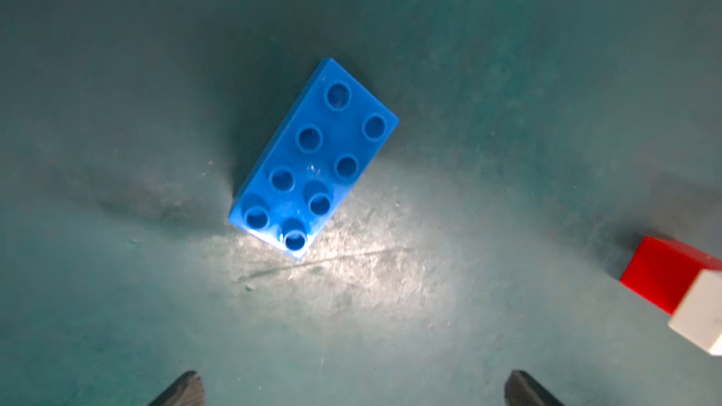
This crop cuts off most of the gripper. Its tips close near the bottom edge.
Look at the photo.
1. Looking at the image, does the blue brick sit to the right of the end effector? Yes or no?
no
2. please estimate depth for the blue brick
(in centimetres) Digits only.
10.9
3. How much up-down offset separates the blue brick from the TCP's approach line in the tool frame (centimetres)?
5.6 up
